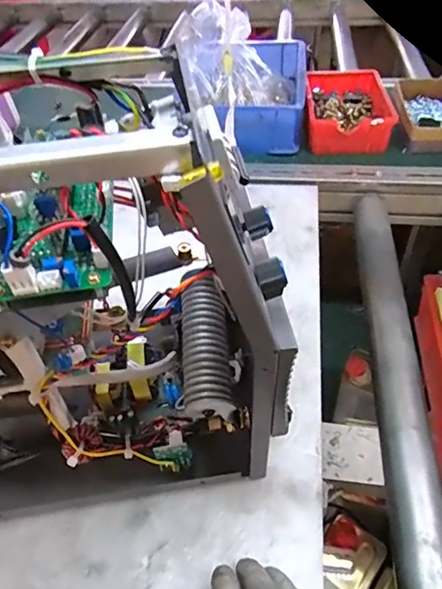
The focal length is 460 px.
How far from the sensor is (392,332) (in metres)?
0.51

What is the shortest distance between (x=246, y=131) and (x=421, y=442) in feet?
1.70

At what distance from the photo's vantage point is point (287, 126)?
72.8 centimetres

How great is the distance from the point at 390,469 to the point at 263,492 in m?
0.12

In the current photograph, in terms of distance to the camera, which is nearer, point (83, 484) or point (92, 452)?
point (92, 452)

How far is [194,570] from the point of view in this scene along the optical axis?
1.155 ft

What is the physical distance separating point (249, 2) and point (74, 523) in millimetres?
1530

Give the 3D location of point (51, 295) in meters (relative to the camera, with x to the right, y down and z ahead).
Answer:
(-0.084, 0.000, 0.228)

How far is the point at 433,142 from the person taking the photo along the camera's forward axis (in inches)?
28.64

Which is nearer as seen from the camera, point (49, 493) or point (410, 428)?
point (49, 493)

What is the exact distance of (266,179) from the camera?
2.386ft

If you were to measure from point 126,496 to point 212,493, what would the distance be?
7.4 cm

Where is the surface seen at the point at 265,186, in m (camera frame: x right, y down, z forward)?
(0.069, -0.169, 0.718)

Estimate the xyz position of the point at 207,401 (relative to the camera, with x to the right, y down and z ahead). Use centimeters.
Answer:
(-0.9, 7.7, 33.0)

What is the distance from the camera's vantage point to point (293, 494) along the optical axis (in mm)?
383

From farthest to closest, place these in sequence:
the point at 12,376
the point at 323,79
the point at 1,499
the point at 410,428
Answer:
the point at 323,79 → the point at 410,428 → the point at 1,499 → the point at 12,376

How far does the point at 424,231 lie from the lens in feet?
3.63

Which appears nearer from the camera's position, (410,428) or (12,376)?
(12,376)

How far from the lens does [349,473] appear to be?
0.62 metres

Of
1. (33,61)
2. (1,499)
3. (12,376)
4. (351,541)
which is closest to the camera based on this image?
(33,61)

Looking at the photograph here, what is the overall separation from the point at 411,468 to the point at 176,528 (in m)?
0.21

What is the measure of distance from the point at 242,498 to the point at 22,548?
17.9 cm

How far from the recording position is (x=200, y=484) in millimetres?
384
